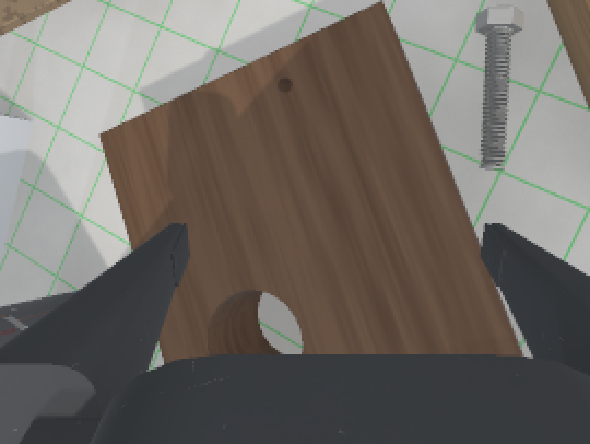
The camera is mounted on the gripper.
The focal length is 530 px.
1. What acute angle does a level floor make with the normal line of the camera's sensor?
71°
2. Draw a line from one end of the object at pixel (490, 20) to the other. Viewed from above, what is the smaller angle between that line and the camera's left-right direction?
86°
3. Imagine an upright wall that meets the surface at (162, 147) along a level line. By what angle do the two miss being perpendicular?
0°
